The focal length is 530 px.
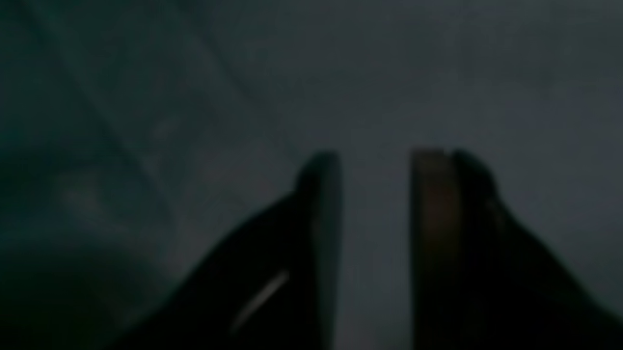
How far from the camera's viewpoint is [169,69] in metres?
0.165

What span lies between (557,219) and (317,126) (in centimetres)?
8.3

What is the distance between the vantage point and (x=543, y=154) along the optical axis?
162 mm

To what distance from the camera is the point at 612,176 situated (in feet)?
0.530

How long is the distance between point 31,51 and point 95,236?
0.180ft

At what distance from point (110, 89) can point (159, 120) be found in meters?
0.016

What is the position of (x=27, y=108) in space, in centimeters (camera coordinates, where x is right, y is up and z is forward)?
(-7.9, 1.8, 16.6)

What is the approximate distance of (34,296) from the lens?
0.166m

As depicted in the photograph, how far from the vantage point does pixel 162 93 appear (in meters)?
0.165

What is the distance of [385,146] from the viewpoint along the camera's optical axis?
6.45 inches

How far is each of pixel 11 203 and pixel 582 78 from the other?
17.8cm

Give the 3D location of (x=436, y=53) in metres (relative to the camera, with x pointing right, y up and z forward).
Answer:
(0.039, 0.037, 0.163)

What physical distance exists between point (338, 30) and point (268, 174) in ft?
0.158

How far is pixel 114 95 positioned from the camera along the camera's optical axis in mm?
166

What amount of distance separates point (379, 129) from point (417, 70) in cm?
2.2

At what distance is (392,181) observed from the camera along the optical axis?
164 millimetres

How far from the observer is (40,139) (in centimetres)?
16.6

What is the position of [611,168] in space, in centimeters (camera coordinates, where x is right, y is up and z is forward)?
(9.9, 0.3, 16.2)
